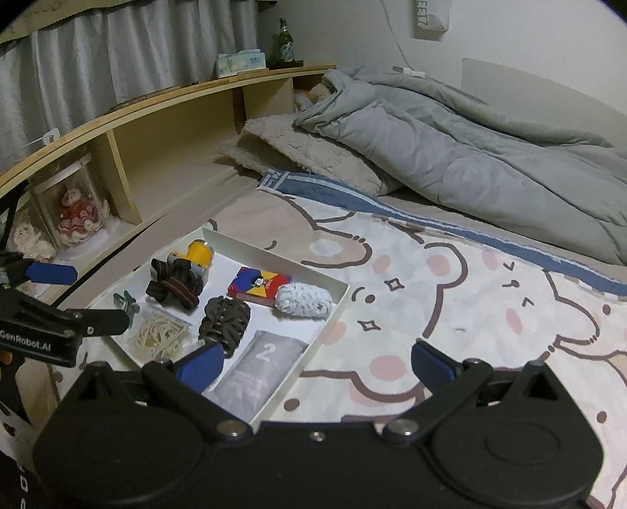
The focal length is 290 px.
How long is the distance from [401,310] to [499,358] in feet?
0.558

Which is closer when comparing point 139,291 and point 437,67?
point 139,291

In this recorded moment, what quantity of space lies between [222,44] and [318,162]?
0.774 meters

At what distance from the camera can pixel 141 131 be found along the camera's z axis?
2.329 ft

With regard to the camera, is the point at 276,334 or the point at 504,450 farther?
the point at 276,334

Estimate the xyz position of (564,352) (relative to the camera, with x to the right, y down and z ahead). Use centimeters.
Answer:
(38.4, 12.6, 32.7)

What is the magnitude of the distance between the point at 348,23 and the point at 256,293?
3.978ft

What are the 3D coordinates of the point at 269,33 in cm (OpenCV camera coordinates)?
(-23.4, -110.6, 100.6)

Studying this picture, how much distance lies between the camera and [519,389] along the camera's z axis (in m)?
0.063

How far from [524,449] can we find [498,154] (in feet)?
2.699

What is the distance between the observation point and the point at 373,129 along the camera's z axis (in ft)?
2.128

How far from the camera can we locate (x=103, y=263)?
1.797 feet

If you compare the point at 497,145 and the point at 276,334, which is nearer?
the point at 276,334

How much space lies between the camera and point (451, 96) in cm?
73.7

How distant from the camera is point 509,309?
1.326 ft

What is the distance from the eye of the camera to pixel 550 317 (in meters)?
0.379

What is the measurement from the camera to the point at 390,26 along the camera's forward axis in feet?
2.791

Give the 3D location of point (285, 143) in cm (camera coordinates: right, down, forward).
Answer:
(-8.8, -33.0, 69.5)

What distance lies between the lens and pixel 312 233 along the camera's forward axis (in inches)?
23.19

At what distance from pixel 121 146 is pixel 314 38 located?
37.28 inches

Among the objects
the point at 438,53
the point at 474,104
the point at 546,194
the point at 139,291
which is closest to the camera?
the point at 139,291

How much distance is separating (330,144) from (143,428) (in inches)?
28.94

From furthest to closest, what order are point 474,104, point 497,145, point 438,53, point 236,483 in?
1. point 438,53
2. point 474,104
3. point 497,145
4. point 236,483
